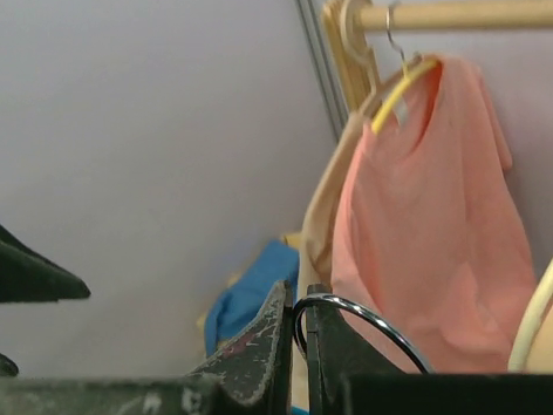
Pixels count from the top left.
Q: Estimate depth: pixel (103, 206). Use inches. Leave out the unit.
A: 30.9
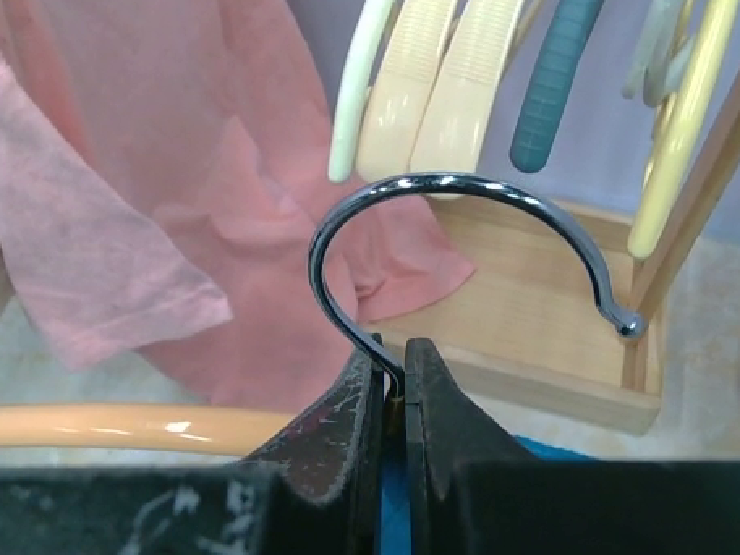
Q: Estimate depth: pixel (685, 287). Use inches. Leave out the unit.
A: 27.2
